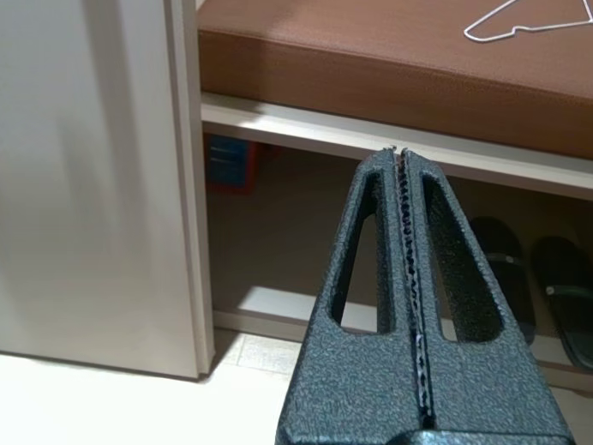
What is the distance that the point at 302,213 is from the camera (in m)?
1.076

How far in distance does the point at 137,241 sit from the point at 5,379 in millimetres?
375

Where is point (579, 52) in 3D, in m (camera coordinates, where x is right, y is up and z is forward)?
(0.360, 0.215, 0.662)

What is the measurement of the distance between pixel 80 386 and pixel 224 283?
0.868 feet

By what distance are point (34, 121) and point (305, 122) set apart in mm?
293

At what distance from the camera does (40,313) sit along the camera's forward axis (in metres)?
0.818

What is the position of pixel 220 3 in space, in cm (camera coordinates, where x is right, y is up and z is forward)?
(-9.3, 27.1, 68.2)

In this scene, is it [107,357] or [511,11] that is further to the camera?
[107,357]

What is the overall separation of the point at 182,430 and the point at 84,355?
0.630 feet

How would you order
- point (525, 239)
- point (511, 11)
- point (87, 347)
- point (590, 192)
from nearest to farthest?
1. point (590, 192)
2. point (511, 11)
3. point (87, 347)
4. point (525, 239)

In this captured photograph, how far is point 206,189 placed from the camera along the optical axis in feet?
3.629

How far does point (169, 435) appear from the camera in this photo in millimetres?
833

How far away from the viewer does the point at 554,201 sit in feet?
3.705

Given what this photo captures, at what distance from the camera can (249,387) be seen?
2.908 feet

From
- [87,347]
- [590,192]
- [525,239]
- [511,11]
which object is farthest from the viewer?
[525,239]

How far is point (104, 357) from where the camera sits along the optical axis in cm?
88.0

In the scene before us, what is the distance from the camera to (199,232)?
2.240 feet

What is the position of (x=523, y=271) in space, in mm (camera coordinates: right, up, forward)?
(408, -88, 965)

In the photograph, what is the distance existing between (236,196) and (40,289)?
1.358 ft

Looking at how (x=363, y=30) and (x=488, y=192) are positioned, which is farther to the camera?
(x=488, y=192)

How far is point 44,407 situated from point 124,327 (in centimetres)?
17.5

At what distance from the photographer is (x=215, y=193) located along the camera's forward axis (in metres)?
1.097

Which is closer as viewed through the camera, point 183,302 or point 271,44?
point 271,44
